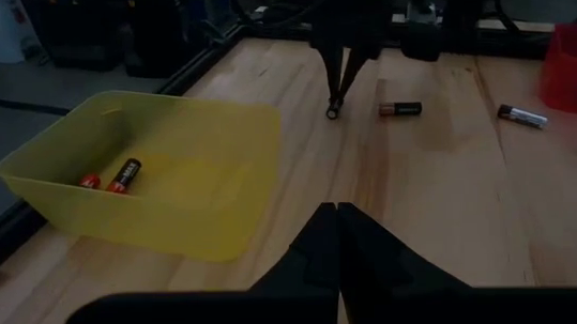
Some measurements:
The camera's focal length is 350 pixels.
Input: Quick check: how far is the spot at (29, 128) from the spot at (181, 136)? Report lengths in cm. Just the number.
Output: 212.2
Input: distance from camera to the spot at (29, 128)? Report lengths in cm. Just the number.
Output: 198.7
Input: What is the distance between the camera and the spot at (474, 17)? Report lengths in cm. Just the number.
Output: 50.2
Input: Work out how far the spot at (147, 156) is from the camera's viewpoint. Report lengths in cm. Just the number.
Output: 36.0
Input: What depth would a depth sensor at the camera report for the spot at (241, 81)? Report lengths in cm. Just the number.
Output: 48.5
